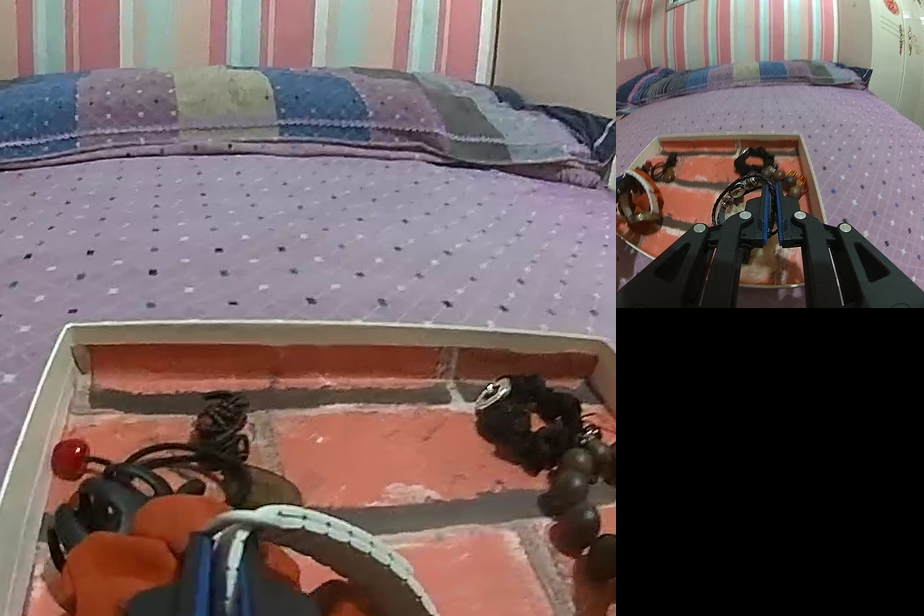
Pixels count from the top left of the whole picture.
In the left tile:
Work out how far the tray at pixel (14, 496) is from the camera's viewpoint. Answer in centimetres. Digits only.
15.2
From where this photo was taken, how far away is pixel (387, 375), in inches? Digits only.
11.5
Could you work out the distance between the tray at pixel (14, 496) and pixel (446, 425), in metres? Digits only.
0.206
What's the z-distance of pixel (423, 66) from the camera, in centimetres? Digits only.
150.0
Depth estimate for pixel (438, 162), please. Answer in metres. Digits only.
0.955
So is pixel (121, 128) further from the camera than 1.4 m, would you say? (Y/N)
N.
